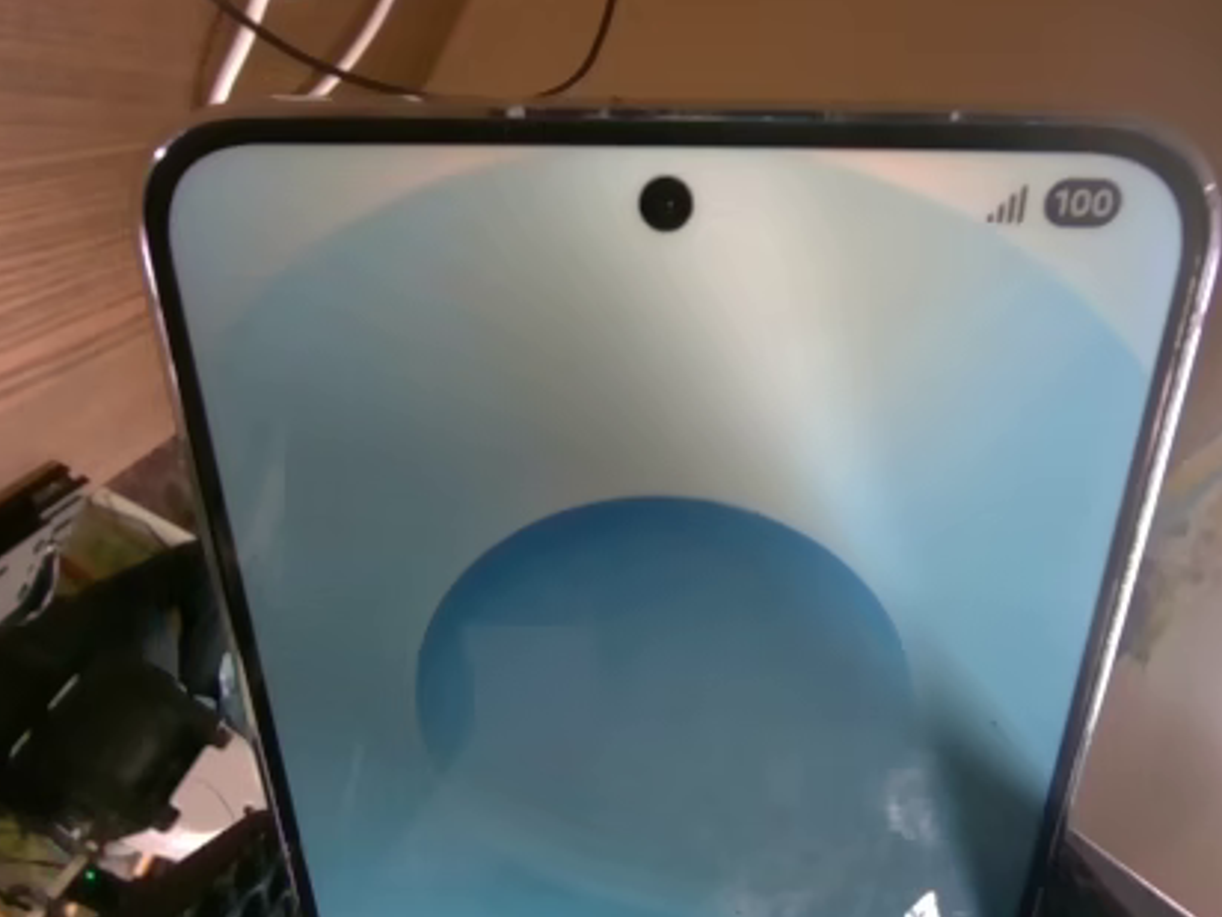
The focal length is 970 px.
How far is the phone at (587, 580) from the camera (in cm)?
7.4
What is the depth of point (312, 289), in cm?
6.5
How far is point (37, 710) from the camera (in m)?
0.471
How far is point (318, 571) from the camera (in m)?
0.073
